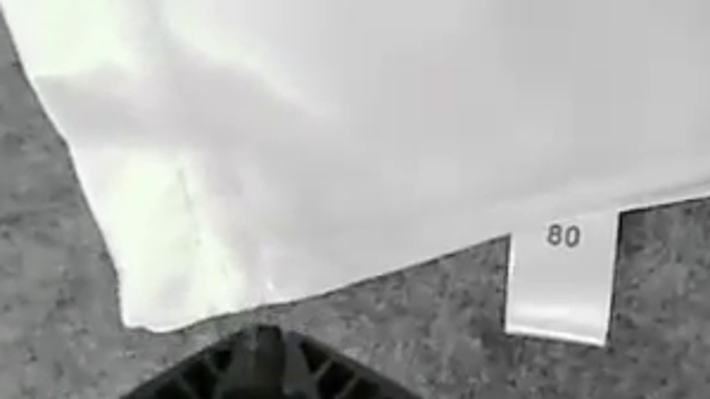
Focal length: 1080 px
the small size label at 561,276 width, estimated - 15 mm
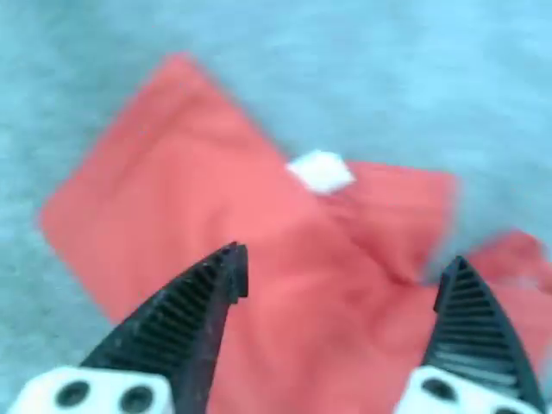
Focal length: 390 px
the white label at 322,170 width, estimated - 21 mm
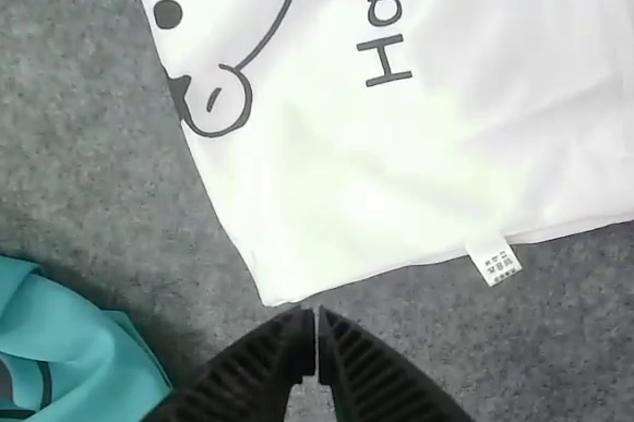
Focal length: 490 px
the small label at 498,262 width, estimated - 14 mm
